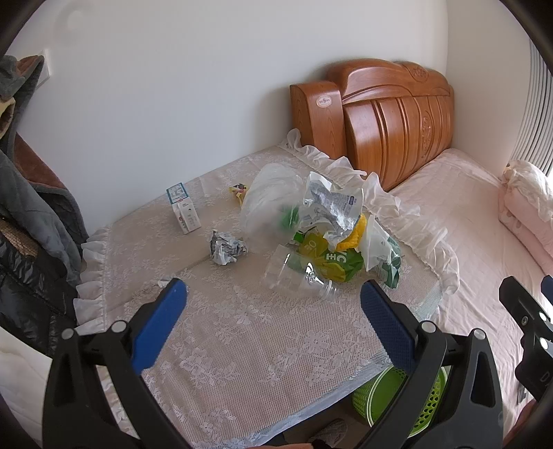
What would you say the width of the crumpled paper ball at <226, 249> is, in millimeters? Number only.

62

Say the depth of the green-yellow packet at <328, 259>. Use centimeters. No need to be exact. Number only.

30

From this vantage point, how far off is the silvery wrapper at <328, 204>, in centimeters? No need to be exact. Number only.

29

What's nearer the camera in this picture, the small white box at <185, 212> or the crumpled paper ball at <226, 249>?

crumpled paper ball

